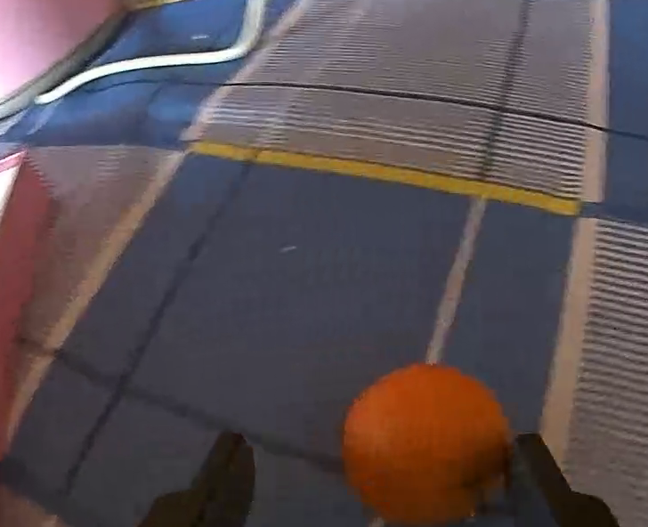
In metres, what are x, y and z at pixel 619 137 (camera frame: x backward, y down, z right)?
(-0.193, -0.053, 0.117)

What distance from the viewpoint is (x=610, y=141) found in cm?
19.2

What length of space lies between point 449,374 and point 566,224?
0.09 m

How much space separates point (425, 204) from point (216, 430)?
0.344 ft

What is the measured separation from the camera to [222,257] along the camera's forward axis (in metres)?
0.20

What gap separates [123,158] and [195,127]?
0.124 feet

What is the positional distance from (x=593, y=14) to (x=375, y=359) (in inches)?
8.40

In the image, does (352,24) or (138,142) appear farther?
(352,24)

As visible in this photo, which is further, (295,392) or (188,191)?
(188,191)

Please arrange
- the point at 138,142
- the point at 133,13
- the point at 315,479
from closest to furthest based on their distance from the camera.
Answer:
the point at 315,479
the point at 138,142
the point at 133,13

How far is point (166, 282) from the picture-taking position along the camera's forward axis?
0.20 m

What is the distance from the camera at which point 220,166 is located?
0.745 ft

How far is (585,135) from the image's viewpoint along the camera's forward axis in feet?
0.65

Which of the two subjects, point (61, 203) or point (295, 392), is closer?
point (295, 392)

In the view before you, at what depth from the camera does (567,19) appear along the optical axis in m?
0.24

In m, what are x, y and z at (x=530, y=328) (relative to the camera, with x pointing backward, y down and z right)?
(-0.155, 0.019, 0.062)

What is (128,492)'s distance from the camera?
0.15 meters

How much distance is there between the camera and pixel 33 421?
0.554ft

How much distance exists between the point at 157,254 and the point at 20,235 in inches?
2.66

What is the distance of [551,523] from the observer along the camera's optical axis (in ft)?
0.26

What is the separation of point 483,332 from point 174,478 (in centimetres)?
10.2

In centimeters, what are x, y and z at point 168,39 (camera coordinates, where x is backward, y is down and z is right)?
(-32.1, -14.3, -10.1)

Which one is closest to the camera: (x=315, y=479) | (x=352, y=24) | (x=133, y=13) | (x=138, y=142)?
(x=315, y=479)
